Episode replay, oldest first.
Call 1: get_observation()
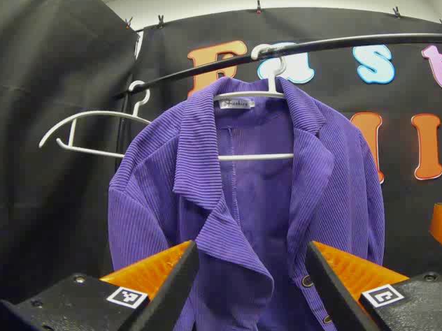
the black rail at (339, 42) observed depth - 0.238 m.
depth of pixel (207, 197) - 0.220 m.
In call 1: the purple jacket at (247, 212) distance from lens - 0.302 m.
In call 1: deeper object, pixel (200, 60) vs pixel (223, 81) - Pixel (200, 60).
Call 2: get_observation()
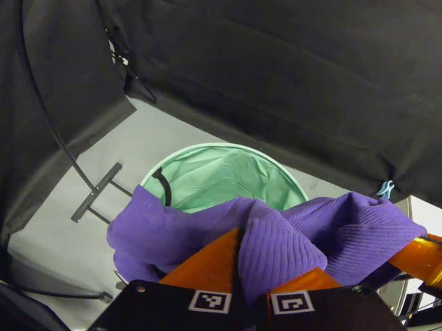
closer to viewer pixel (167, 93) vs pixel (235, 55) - Pixel (235, 55).
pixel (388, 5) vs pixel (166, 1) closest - Pixel (388, 5).
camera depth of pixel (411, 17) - 0.236 m.
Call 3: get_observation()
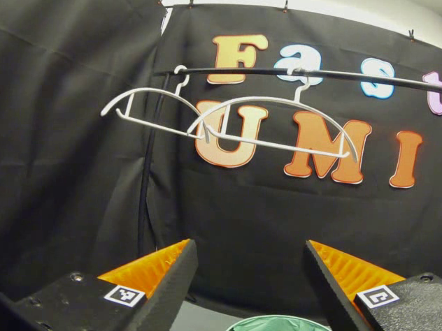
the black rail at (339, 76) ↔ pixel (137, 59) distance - 0.943 m.
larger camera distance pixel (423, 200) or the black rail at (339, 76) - Pixel (423, 200).
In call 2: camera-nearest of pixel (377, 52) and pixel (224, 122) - Pixel (377, 52).
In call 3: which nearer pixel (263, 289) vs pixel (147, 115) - Pixel (263, 289).
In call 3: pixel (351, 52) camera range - 0.827 m.
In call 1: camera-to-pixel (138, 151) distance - 0.238 m.
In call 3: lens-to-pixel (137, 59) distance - 0.926 m.
